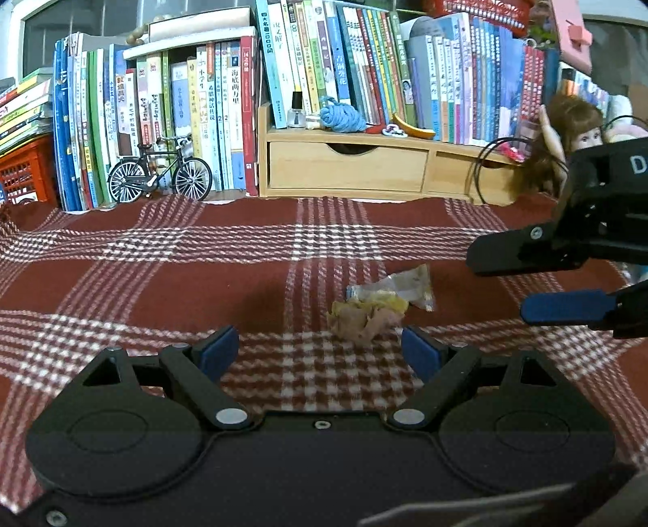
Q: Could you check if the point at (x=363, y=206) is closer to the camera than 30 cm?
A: no
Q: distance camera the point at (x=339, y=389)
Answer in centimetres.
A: 16.2 cm
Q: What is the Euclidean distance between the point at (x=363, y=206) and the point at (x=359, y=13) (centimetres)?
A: 31.4 cm
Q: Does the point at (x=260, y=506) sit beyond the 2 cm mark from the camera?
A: yes
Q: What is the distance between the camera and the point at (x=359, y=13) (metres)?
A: 0.356 m
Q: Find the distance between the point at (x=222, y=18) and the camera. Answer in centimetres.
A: 32.1 cm
